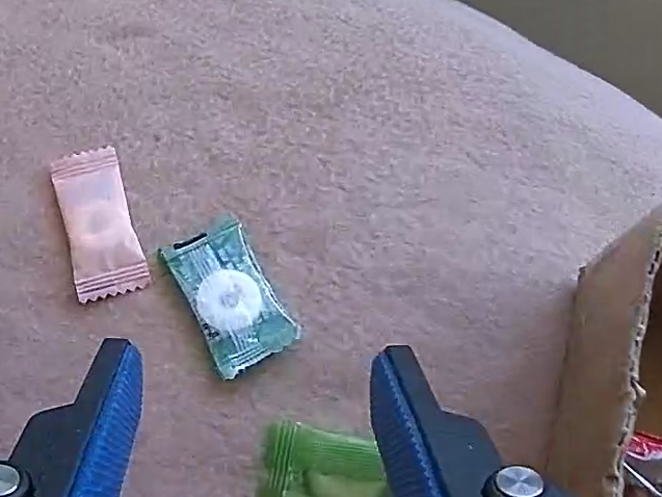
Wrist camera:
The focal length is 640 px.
Q1. Which way do you tap the pink candy packet seen at x=99, y=226, left or right in this view, to close the gap between it and the light green candy seen at x=323, y=468?
A1. right

Q2. After mirroring the image top-to-bottom, is the pink candy packet seen at x=99, y=226 on the right or left side?
A2. left

Q3. Would the cardboard box seen at x=619, y=330 be left of centre in a horizontally flipped copy of this image?
A3. yes

Q4. Would you need to subtract from the cardboard box seen at x=619, y=330's x-coordinate to reach the centre's x?
A4. yes

Q5. If you cropped rows off the top of the photo one at a time, which of the dark green mint packet seen at x=231, y=296 or the light green candy seen at x=323, y=468 would disappear first?
A5. the dark green mint packet

Q6. Viewing this photo on a small screen that starts at the top and scrolls down, which of the light green candy seen at x=323, y=468 or the dark green mint packet seen at x=231, y=296 comes into view first?
A6. the dark green mint packet

